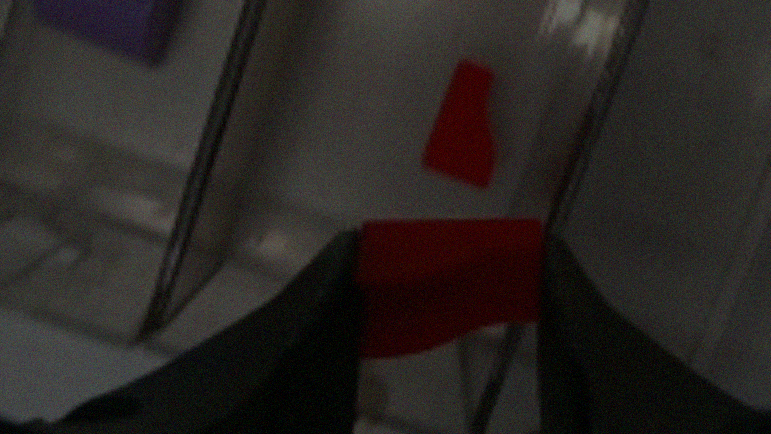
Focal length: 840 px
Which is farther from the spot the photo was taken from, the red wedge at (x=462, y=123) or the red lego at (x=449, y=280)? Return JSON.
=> {"answer": "red wedge"}
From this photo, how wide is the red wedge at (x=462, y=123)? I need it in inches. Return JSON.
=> {"answer_in": 0.6}
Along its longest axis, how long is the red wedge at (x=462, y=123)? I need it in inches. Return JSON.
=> {"answer_in": 1.2}
